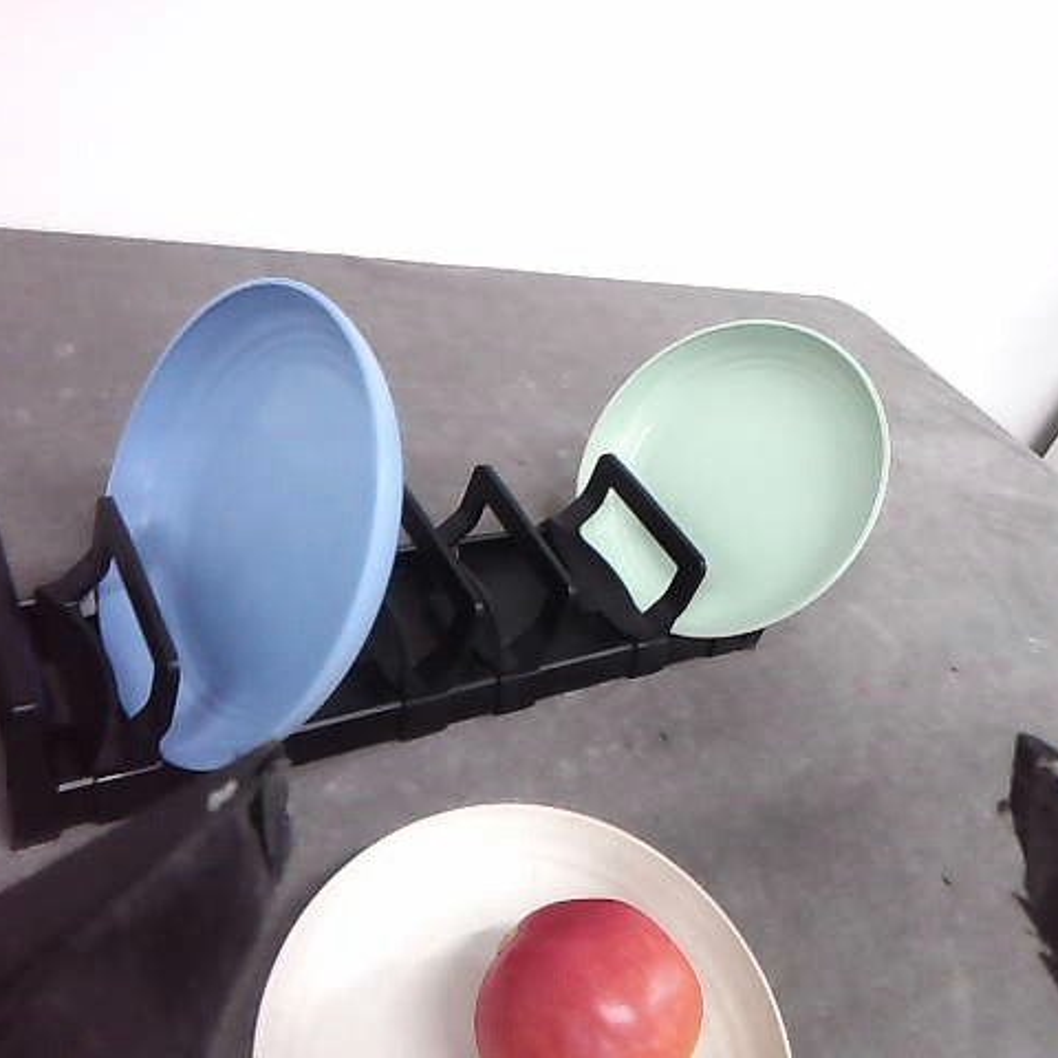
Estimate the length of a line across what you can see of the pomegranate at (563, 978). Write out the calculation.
Real span: about 7.5 cm
Endpoints: (483, 978), (697, 978)
Span in the image = 697 - 483 = 214 px
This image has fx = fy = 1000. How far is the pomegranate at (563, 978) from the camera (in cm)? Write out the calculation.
Distance from the camera = focal length * real span / span in the image = 1000 * 7.5 / 214 = 35.0 cm
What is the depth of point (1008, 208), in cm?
125.3
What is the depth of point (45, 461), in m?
0.542
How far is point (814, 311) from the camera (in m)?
1.145
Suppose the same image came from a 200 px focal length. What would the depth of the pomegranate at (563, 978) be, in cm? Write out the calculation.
Distance from the camera = focal length * real span / span in the image = 200 * 7.5 / 214 = 7.0 cm
